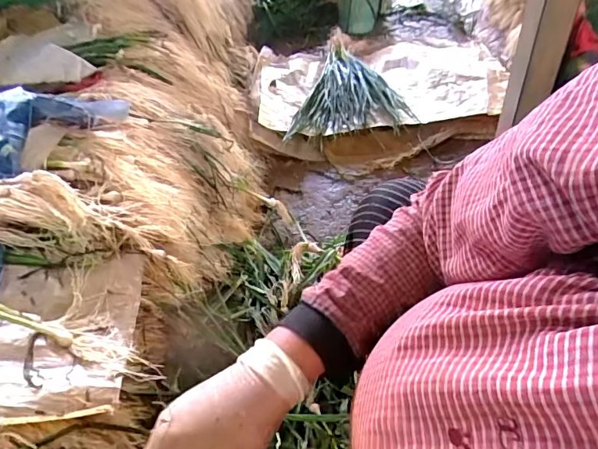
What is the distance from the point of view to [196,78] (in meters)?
1.017

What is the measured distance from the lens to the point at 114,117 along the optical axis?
77.3cm

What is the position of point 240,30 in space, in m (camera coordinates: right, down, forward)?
(-0.198, -0.671, 1.550)

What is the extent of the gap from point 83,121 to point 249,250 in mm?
428

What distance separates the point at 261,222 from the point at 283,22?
910 millimetres

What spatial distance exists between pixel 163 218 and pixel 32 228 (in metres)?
0.162

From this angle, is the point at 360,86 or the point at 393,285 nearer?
the point at 393,285

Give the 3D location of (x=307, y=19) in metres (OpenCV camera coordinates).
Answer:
(0.034, -0.786, 1.698)

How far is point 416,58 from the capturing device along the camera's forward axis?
58.23 inches

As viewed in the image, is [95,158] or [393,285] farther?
[95,158]

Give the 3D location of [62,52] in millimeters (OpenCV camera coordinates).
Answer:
(-455, -333, 896)

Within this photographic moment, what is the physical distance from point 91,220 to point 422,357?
19.45 inches

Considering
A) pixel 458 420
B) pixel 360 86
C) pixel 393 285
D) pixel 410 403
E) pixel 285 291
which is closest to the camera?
pixel 458 420

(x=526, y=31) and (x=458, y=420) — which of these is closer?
(x=458, y=420)

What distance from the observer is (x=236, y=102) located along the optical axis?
49.05 inches

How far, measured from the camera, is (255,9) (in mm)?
1589

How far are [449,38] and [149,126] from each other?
129.0cm

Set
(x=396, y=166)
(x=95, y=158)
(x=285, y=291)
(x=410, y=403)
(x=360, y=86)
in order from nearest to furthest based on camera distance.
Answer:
(x=410, y=403), (x=95, y=158), (x=285, y=291), (x=396, y=166), (x=360, y=86)

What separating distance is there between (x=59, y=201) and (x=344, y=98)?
963 mm

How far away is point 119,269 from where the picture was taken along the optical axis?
60.1cm

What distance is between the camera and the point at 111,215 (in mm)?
620

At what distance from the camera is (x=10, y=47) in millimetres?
907

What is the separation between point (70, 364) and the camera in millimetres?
489
